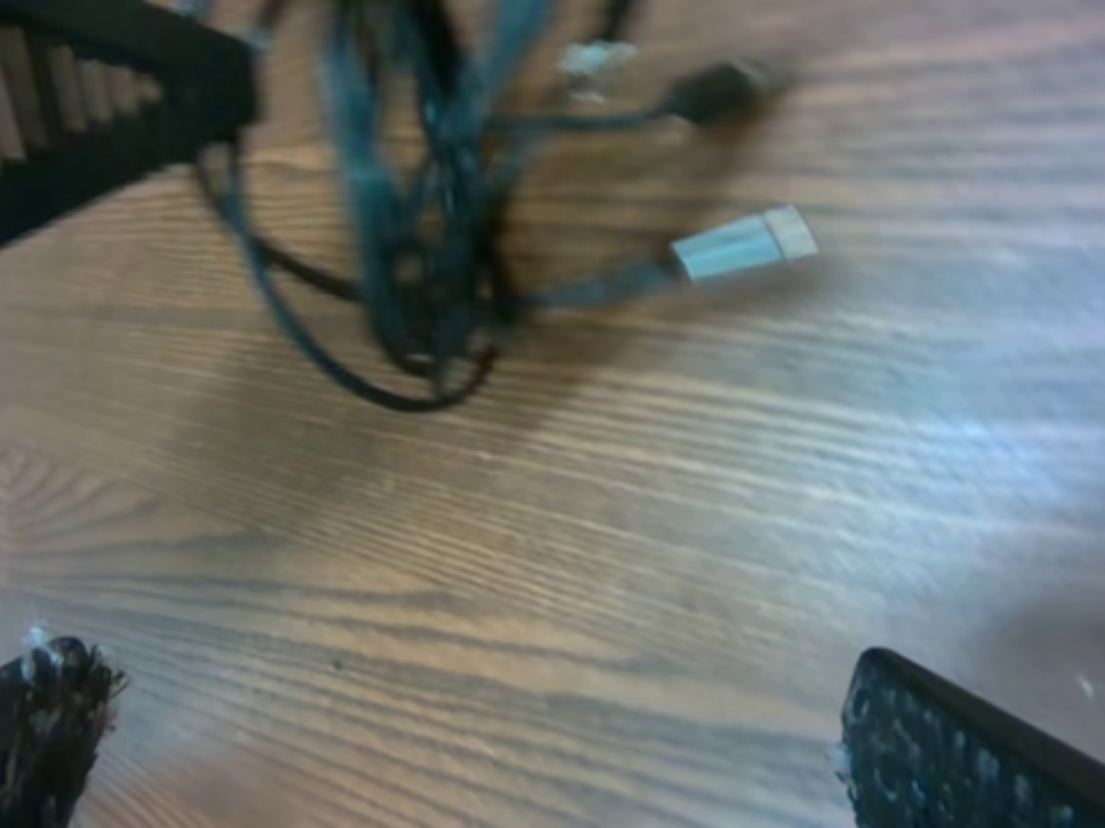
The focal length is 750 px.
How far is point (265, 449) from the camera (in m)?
0.308
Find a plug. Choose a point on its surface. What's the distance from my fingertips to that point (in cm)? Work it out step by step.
Where the fingertips would meet: pixel (484, 684), depth ≈ 9.5 cm
Plug: pixel (719, 93), depth ≈ 20.9 cm
Forward = object depth − fingertip depth = 20.9 − 9.5 = 11.4 cm
Right of the fingertips ≈ 6.6 cm
Down from the fingertips ≈ -12.4 cm
Distance = √(forward² + right² + down²) = √(11.4² + 6.6² + (-12.4)²) = 18.1 cm
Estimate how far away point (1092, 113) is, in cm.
15.8
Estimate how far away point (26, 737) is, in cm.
8.0
